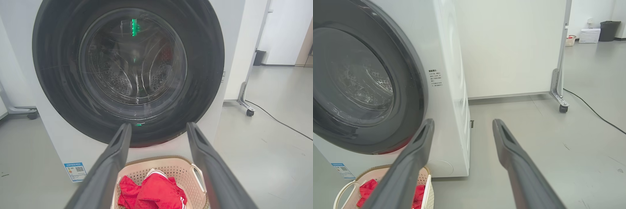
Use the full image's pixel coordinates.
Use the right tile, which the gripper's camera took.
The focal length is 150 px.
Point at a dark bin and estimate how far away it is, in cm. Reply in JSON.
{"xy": [608, 30], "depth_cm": 204.6}
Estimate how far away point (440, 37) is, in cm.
33.4
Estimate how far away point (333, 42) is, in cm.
37.4
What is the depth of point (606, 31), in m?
2.064
